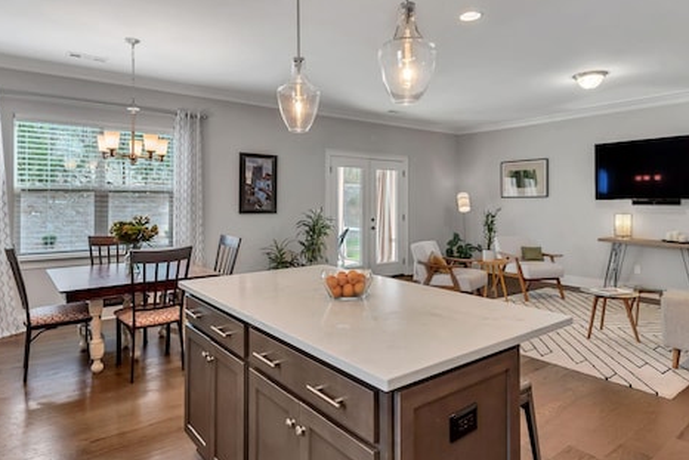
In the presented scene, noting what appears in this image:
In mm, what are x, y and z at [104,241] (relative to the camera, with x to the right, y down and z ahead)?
(-2319, 109, 4377)

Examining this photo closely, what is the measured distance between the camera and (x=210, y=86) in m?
5.22

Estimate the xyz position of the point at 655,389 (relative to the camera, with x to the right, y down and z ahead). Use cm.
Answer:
(214, 109, 325)

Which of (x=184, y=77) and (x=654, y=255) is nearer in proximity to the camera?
(x=184, y=77)

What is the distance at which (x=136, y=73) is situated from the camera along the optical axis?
468cm

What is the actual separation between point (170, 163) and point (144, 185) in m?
0.40

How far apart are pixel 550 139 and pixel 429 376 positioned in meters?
6.83

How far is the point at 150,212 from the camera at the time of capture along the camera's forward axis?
508 centimetres

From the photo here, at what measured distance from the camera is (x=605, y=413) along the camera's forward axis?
2.91 metres

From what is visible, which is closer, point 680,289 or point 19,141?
point 19,141

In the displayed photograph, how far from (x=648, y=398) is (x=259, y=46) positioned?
391 centimetres

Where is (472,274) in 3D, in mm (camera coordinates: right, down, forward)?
(1577, 539, 5726)

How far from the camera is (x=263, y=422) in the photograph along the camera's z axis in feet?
5.57

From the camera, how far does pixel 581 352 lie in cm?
400

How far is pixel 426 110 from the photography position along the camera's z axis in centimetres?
668

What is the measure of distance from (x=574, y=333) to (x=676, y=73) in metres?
2.91

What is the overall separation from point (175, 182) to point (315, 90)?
3.02 metres

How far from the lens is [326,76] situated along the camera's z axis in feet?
15.8

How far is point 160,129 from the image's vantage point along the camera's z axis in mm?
5071

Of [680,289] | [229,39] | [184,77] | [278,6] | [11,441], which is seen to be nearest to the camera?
[11,441]

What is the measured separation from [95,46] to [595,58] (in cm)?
451

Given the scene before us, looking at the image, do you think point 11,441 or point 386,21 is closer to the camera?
point 11,441

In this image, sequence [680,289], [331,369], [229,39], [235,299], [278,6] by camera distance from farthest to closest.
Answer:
[680,289] > [229,39] > [278,6] > [235,299] > [331,369]
